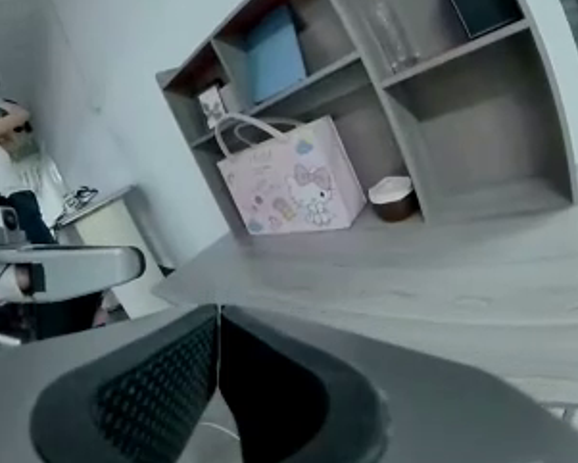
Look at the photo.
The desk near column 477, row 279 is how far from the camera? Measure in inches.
Close to 15.0 inches.

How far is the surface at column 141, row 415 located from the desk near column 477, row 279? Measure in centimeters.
roughly 42.8 centimeters

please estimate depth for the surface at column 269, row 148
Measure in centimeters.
Looks like 69.5 centimeters.

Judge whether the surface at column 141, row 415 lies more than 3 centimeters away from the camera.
yes

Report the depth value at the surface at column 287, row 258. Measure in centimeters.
I'd estimate 68.3 centimeters.

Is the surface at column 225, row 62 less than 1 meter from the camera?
yes

